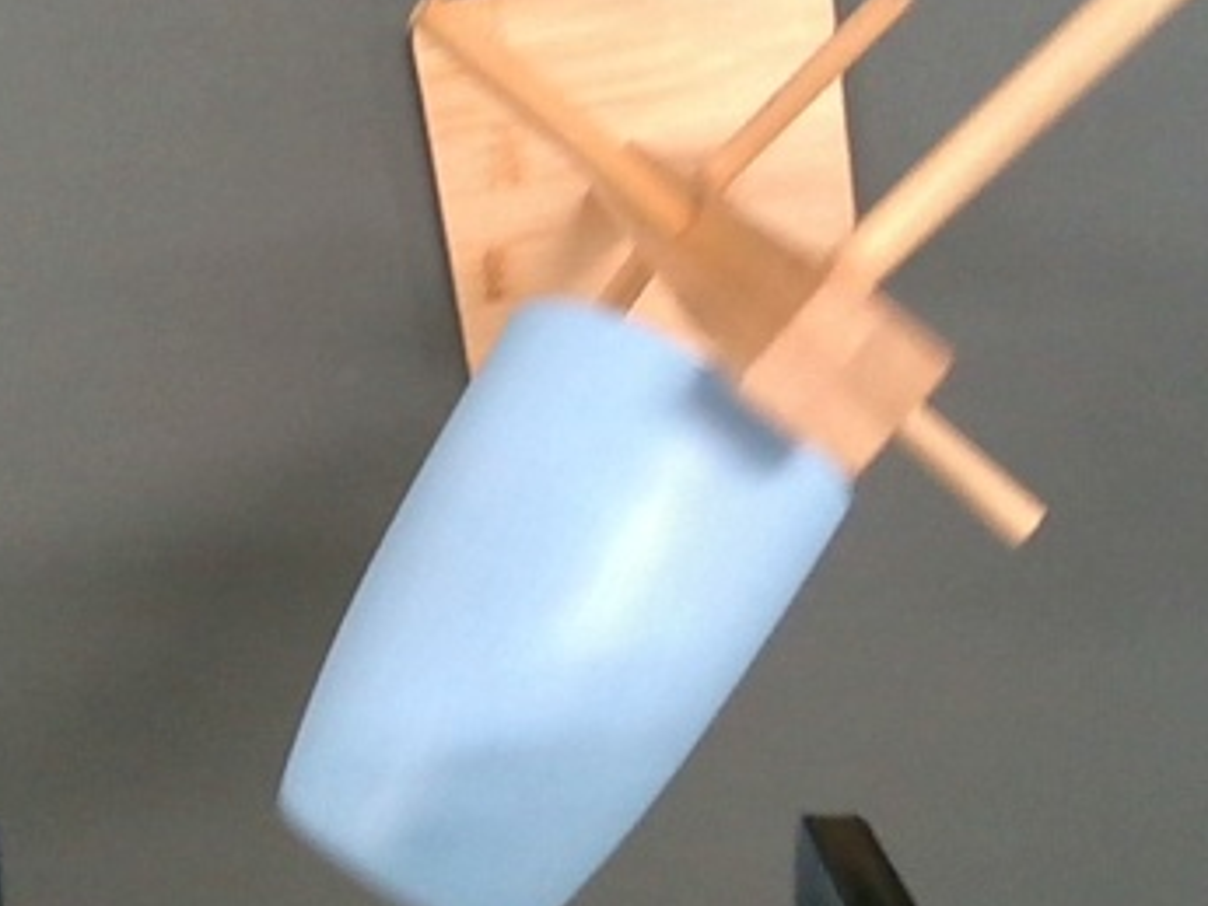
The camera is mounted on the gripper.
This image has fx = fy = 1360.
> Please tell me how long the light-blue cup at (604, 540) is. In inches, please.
4.2
